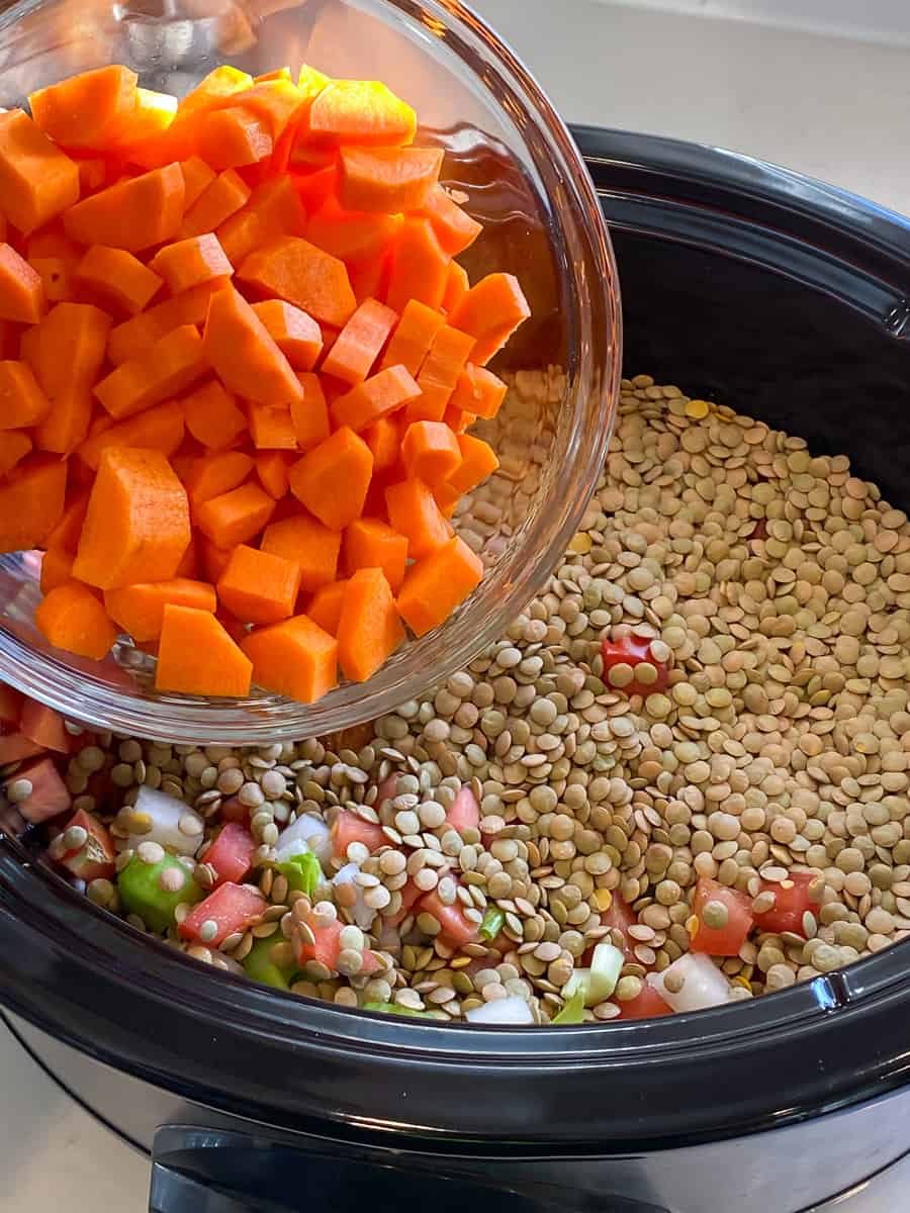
The physical length of the diced tomato @ (223, 912) comes to roughly 1.8 centimeters.
From the image, the width of the green celery piece @ (152, 892) is estimated at 1.7 centimeters.
In reality, the orange carrot piece @ (132, 521) is 1.9 centimeters wide.
To fit around the red tomato piece @ (729, 927), the fingers should spread 1.6 centimeters.
The physical length of the white onion piece @ (693, 984) comes to roughly 1.7 centimeters.
For the white onion piece @ (693, 984), the width is 1.2 centimeters.
The depth of the diced tomato @ (223, 912) is 39.3 centimeters.
